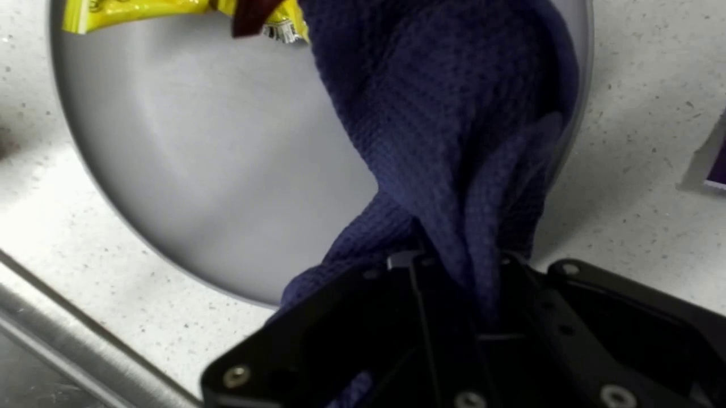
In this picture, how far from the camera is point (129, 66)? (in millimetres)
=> Approximately 210 mm.
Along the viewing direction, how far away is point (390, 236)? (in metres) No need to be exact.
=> Approximately 0.15 m.
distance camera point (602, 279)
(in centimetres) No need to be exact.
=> Approximately 11 cm.
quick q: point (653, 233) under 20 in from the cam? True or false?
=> True.
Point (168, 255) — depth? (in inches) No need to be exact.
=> Approximately 9 in.
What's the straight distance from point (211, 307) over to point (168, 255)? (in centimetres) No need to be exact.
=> Approximately 5 cm.
